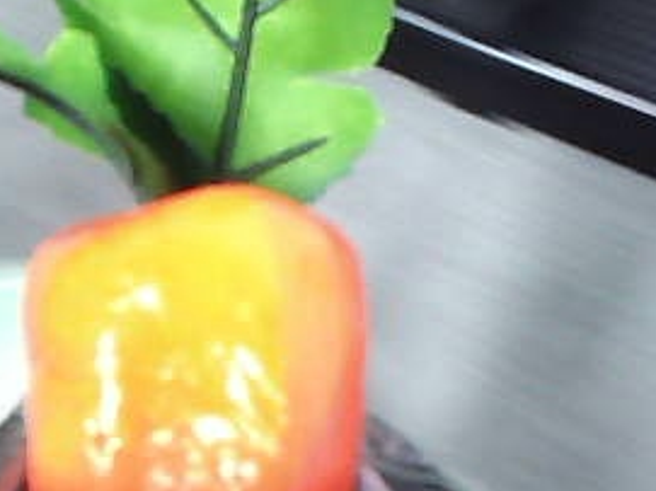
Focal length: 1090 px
[request] Is it more than 8 centimetres from the camera to point <30, 315>? Format: JSON
[reply] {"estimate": true}
[request] Need depth of point <233, 337> from the camera. (in centimetres) Round it. Format: JSON
[reply] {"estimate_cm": 10}
[request] how far past point <122, 131> is point <482, 337>, depth-wise
(in centimetres) Round it. Format: JSON
[reply] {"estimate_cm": 15}
[request] Along the viewing direction, how far away is point <446, 373> (centimetres)? Round it. Format: JSON
[reply] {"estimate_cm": 27}
[request] What distance separates point <366, 182> from the camera (centimetres)? Round it. Format: JSON
[reply] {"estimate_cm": 30}
[request] What is the distance between point <446, 373> and point <30, 315>, measured point to point (centimetres)? Round it. Format: JSON
[reply] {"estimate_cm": 17}
[request] Depth reading at point <509, 49> (centimetres)? Round it. Format: JSON
[reply] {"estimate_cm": 29}
[request] Tell me the distance between point <482, 337> and point <122, 131>. (in centimetres) Round it. Format: JSON
[reply] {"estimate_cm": 16}
